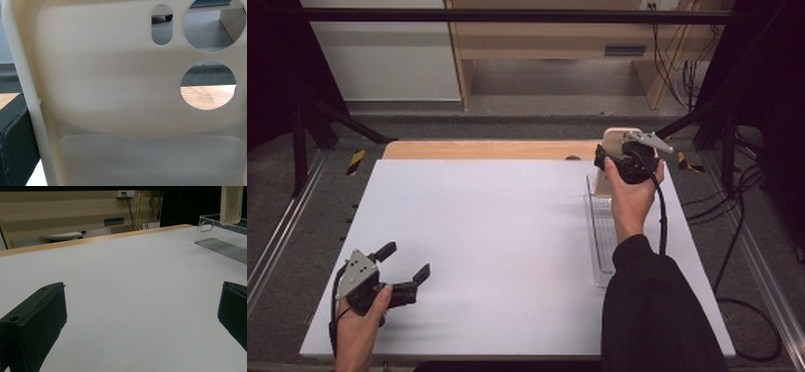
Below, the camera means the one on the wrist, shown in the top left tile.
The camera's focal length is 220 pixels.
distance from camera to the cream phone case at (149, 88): 7.3 centimetres
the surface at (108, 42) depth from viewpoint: 6.5 centimetres
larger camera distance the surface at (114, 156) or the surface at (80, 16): the surface at (114, 156)
